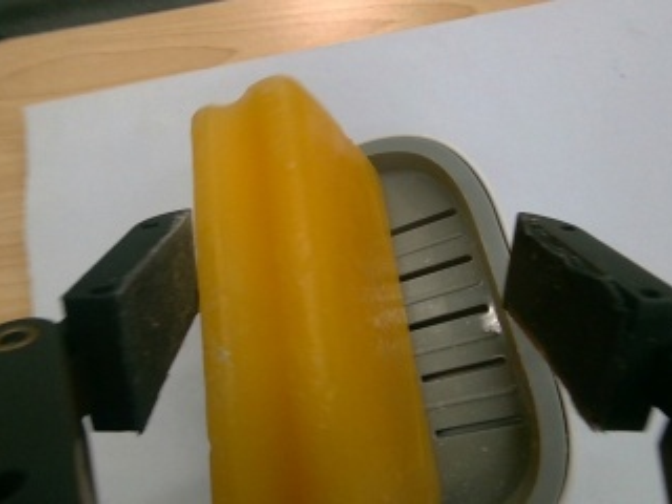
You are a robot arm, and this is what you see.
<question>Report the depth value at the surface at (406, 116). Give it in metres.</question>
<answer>Approx. 0.216 m.</answer>
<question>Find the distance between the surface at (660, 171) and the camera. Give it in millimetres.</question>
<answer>Approx. 211 mm.</answer>
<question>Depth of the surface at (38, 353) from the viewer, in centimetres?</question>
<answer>Approx. 6.6 cm.</answer>
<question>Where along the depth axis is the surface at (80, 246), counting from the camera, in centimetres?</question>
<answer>Approx. 18.8 cm.</answer>
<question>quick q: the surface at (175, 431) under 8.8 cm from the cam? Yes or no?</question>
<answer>No.</answer>
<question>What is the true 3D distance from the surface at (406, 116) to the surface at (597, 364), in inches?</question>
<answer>Approx. 6.3 in.</answer>
